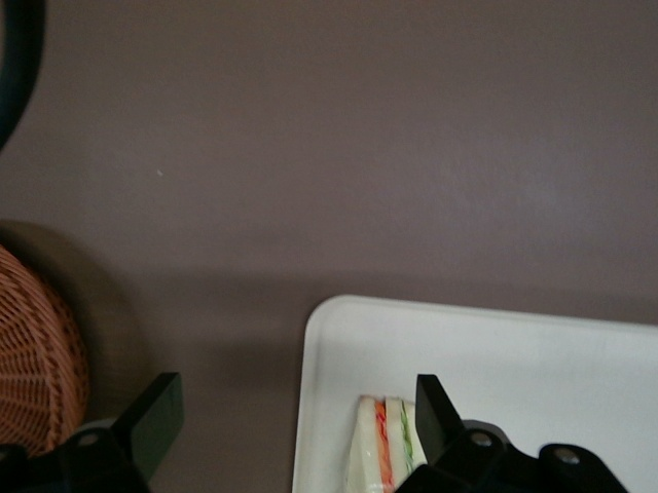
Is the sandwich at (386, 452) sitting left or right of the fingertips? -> right
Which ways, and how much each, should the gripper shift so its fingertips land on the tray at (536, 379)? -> right 172 millimetres; down 71 millimetres; forward 135 millimetres
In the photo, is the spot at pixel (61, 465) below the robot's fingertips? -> yes
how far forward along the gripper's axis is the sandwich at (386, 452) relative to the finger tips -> 112 millimetres
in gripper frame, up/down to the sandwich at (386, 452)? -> down 116 millimetres
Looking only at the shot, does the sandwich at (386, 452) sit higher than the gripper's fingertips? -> no
